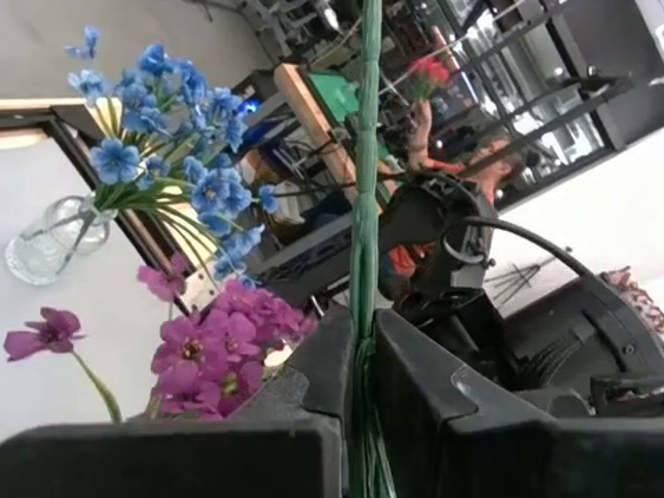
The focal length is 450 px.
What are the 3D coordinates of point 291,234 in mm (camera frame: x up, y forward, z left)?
(73, 2287, 211)

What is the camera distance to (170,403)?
0.212 metres

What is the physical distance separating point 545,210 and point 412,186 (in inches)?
168.90

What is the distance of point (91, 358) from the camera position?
0.496 meters

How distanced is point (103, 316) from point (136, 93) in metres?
0.291

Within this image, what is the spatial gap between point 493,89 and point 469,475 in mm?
3921

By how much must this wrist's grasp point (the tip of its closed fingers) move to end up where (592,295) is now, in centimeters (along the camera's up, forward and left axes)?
(-0.5, 13.2, -13.2)

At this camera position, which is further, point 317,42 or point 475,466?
point 317,42

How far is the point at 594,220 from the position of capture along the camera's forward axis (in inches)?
161.19

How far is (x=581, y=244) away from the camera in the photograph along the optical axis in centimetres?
408.3

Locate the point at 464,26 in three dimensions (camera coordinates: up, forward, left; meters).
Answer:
(1.785, 3.627, -1.058)

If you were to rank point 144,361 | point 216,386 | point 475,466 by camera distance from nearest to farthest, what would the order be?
1. point 475,466
2. point 216,386
3. point 144,361

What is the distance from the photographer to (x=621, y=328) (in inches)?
8.94

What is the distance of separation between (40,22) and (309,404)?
2653mm

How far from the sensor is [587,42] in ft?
12.353

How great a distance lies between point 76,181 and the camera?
1.963 ft

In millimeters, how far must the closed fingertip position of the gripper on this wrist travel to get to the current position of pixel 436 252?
282

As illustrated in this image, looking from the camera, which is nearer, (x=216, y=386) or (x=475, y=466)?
(x=475, y=466)

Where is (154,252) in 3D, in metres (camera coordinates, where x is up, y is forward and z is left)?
(-0.005, 0.646, 0.260)

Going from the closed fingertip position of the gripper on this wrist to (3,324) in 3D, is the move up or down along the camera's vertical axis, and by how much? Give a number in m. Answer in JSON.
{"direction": "down", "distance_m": 0.055}

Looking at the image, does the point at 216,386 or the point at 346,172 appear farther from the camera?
the point at 346,172

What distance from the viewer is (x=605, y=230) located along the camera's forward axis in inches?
158.63

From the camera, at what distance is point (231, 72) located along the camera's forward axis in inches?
148.26

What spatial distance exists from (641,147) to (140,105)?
4.791m

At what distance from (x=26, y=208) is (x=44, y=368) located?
0.197 meters

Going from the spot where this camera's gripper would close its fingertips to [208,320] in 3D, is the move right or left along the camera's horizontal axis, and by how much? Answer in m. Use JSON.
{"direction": "left", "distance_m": 0.072}

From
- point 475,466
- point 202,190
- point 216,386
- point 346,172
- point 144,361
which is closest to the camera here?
point 475,466
